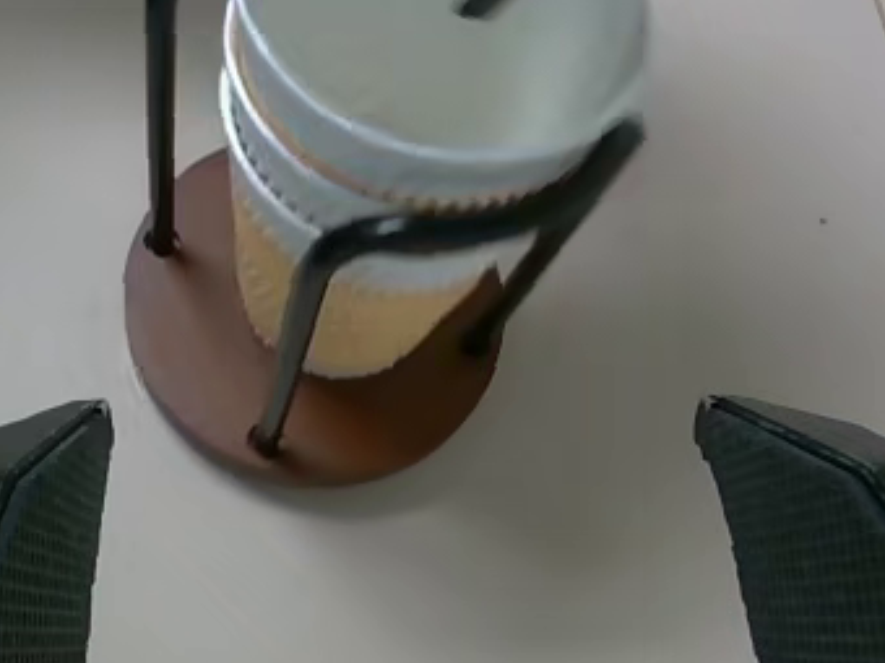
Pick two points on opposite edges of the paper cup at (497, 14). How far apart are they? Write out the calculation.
Physical size: about 6.4 cm
Endpoints: (238, 14), (644, 14)
Size in pixels = 644 - 238 = 406 px
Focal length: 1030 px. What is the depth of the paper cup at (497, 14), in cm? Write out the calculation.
Distance = focal length * physical size / size in pixels = 1030 * 6.4 / 406 = 16.2 cm
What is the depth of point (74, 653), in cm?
9.0
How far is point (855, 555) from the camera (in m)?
0.076
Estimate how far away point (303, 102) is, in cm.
15.7
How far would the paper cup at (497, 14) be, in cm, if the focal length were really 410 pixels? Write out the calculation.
Distance = focal length * physical size / size in pixels = 410 * 6.4 / 406 = 6.5 cm
